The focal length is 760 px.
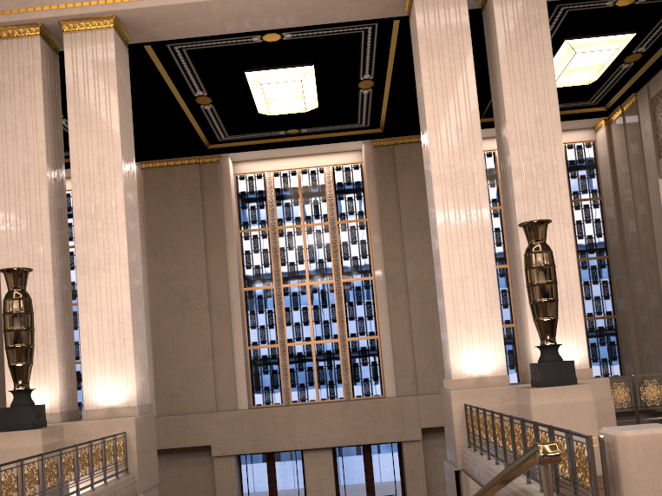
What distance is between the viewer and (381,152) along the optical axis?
17133mm

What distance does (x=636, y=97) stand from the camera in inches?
618

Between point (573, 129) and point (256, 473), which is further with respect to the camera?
point (573, 129)

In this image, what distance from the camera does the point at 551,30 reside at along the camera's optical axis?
12755 millimetres

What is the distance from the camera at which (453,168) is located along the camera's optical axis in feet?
33.2

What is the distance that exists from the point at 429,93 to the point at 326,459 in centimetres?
870

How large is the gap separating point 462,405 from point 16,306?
5399mm

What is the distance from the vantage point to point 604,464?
444 cm

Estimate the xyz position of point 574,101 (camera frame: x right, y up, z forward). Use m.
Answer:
(5.06, 3.03, 16.29)

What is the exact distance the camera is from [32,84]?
10429 mm

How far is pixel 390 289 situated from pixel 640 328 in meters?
5.26

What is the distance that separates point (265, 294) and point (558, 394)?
10035 millimetres

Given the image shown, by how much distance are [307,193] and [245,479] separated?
21.5 feet

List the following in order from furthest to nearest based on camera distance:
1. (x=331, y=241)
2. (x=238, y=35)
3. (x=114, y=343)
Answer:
(x=331, y=241) → (x=238, y=35) → (x=114, y=343)

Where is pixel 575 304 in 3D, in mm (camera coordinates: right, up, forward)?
(3113, -730, 9788)

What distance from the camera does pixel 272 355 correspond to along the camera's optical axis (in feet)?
56.0

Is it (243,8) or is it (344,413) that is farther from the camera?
(344,413)

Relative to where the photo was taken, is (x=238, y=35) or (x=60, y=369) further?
(x=238, y=35)

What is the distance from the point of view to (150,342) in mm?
16593

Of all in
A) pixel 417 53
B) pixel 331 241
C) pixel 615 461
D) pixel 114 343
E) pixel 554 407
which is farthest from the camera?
pixel 331 241

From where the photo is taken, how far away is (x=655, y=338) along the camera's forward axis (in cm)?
1541

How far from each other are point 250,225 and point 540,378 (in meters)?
10.4

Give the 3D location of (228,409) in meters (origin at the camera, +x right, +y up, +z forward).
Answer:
(-2.22, -3.50, 16.28)
